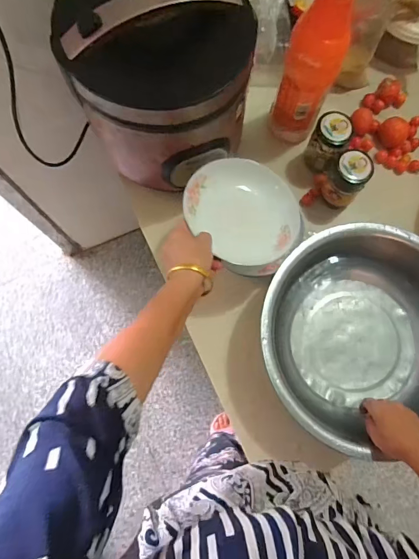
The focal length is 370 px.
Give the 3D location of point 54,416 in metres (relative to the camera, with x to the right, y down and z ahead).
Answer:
(-0.126, 0.113, 0.305)

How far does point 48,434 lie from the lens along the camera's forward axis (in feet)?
0.958

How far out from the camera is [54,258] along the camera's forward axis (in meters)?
1.232

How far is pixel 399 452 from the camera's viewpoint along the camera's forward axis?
441 millimetres

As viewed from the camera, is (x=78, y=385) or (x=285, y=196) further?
(x=285, y=196)

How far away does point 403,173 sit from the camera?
0.694 metres

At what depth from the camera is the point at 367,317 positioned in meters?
0.610

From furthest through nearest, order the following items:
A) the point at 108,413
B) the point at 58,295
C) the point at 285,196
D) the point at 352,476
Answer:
the point at 58,295
the point at 352,476
the point at 285,196
the point at 108,413

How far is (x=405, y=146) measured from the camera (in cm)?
69.6

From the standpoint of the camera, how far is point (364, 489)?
1045 millimetres

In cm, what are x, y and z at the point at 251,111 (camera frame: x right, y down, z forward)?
(9.0, -34.9, 78.5)

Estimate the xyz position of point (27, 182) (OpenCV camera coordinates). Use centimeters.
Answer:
(-46.7, -24.8, 100.0)

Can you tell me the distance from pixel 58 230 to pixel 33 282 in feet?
0.788

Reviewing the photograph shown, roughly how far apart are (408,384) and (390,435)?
155mm

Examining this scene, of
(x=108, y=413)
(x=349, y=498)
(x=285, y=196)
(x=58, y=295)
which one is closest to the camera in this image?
(x=108, y=413)

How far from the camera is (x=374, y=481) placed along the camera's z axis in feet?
3.555

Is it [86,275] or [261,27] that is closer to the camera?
[261,27]

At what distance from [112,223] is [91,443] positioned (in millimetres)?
988

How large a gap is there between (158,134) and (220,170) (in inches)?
3.85

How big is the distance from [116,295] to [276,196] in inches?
29.98

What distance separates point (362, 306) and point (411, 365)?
0.125 m

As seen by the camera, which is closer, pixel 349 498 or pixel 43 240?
pixel 349 498

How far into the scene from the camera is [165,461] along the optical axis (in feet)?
3.541
